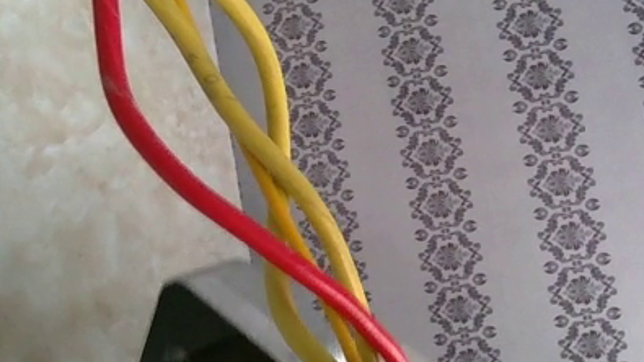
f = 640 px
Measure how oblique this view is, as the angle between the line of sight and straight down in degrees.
76 degrees.
